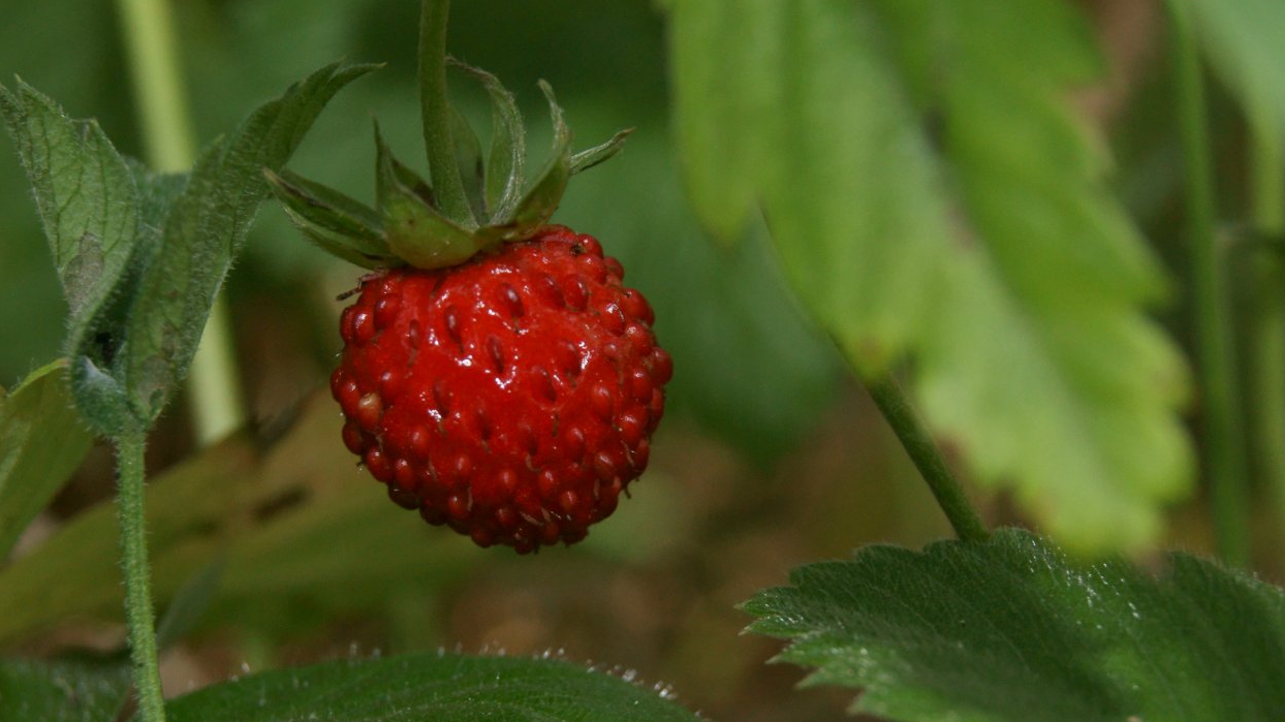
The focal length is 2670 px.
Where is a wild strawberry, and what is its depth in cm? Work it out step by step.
Pixel: (490, 339)
Edges: (379, 136), (561, 540)
Size in pixels = sqrt((561 - 379)^2 + (540 - 136)^2) = 443 px
Physical size ≈ 1.8 cm
Distance = focal length * physical size / size in pixels = 2670 * 1.8 / 443 = 10.8 cm
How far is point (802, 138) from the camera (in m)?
0.084
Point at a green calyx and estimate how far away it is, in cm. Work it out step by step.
Pixel: (452, 216)
Edges: (302, 231), (627, 136)
Size in pixels = sqrt((627 - 302)^2 + (231 - 136)^2) = 339 px
Physical size ≈ 1.4 cm
Distance = focal length * physical size / size in pixels = 2670 * 1.4 / 339 = 11.0 cm
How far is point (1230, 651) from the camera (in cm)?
10.1
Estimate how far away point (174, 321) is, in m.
0.096
